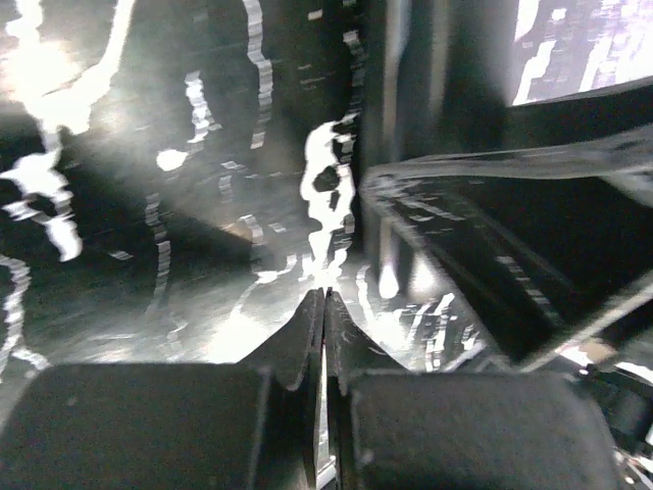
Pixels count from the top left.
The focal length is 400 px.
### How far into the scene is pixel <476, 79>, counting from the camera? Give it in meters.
0.141 meters

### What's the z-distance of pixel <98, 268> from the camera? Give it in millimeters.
106 millimeters

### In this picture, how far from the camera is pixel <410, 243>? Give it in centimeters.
15.7 centimeters

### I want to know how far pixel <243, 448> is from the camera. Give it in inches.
1.2 inches

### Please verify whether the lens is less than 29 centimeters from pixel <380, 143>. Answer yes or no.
yes

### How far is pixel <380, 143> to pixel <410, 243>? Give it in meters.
0.042 meters

